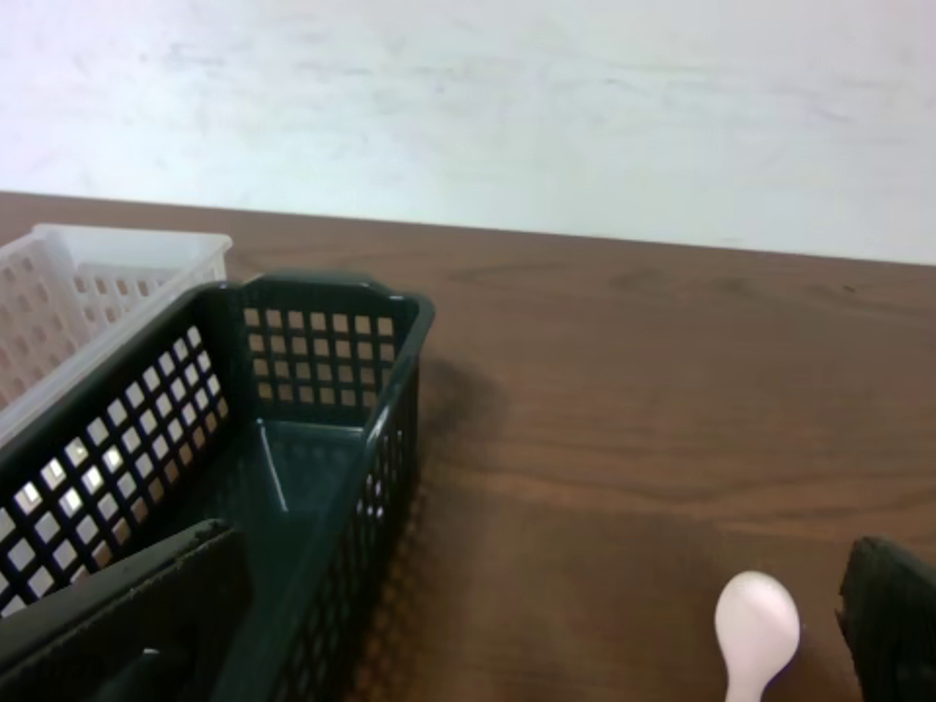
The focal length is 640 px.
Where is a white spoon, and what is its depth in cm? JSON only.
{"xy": [755, 613], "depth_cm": 24.3}
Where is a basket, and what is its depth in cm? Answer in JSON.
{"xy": [240, 420], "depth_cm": 35.0}
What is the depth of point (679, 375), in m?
0.420
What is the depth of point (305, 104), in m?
0.559
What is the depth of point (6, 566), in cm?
21.2
